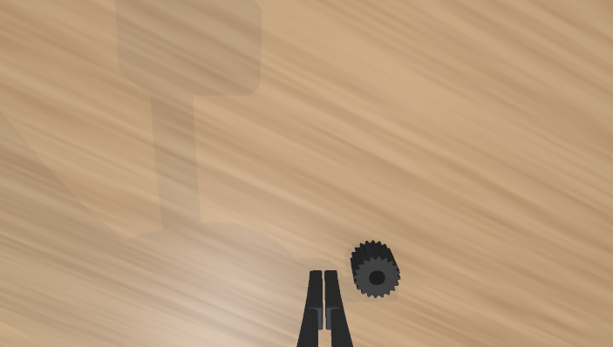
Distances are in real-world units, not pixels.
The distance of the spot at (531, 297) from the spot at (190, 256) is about 182 millimetres.
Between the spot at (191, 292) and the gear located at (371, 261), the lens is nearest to the gear located at (371, 261).
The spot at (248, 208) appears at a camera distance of 171 millimetres.
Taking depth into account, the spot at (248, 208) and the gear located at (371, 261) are 65 millimetres apart.
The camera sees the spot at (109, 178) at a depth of 169 millimetres.
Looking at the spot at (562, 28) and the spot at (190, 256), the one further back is the spot at (190, 256).
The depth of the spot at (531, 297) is 181 millimetres.
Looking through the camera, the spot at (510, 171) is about 163 millimetres away.
